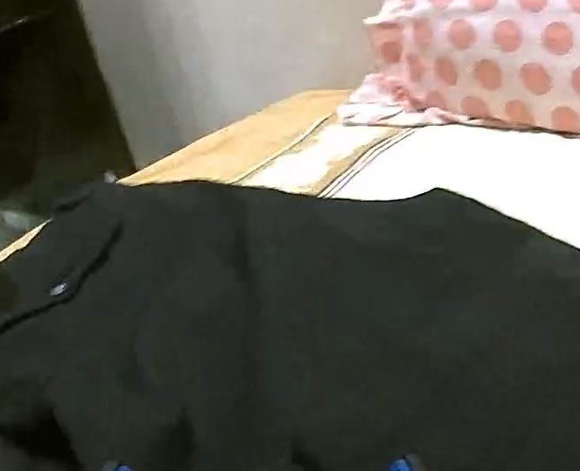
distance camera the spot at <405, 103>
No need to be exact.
approximately 56 centimetres

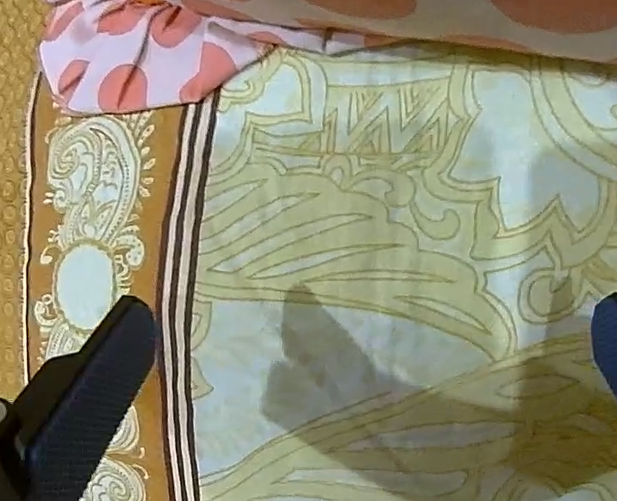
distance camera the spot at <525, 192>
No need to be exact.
approximately 17 centimetres

